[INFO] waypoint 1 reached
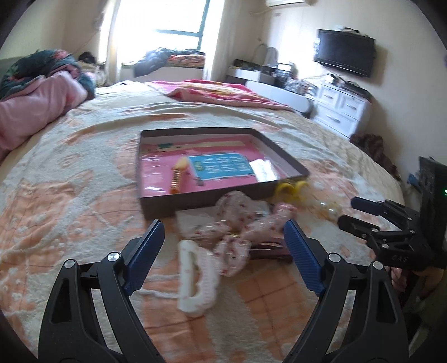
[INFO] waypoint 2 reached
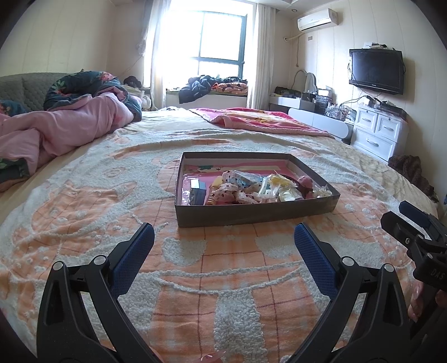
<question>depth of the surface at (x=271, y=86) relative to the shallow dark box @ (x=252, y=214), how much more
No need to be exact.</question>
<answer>99 inches</answer>
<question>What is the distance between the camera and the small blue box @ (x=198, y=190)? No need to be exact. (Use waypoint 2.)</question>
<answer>10 inches</answer>
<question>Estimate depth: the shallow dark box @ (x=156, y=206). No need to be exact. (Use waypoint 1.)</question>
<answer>8 inches</answer>
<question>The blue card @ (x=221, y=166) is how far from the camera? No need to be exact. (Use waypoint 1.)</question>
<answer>13 inches</answer>
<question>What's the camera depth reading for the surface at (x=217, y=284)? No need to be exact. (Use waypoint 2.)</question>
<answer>6 inches</answer>
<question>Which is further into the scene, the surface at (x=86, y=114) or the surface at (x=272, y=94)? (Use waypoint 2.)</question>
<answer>the surface at (x=272, y=94)</answer>
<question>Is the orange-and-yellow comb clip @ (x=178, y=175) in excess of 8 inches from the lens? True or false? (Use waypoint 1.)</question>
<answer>true</answer>
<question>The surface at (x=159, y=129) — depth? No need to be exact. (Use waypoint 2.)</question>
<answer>32 inches</answer>
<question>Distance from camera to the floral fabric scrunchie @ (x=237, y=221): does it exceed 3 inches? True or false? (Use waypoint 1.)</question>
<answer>true</answer>
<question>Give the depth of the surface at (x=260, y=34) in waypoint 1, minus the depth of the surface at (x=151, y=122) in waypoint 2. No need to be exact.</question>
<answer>49 inches</answer>
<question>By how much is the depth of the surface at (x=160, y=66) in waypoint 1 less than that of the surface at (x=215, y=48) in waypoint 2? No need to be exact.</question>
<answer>24 inches</answer>
